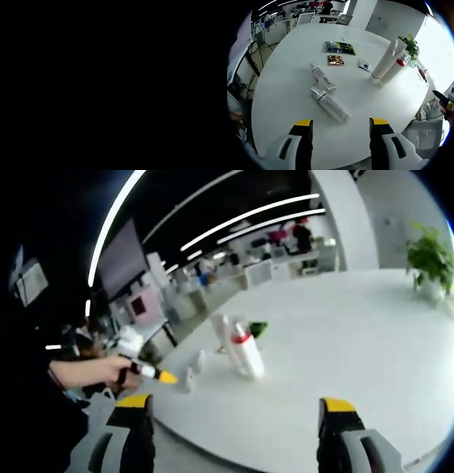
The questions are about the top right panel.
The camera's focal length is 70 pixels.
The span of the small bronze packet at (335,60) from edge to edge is 6.2 centimetres.
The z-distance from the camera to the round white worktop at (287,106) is 15.6 centimetres.
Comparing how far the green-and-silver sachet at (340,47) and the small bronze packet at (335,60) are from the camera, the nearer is the small bronze packet.
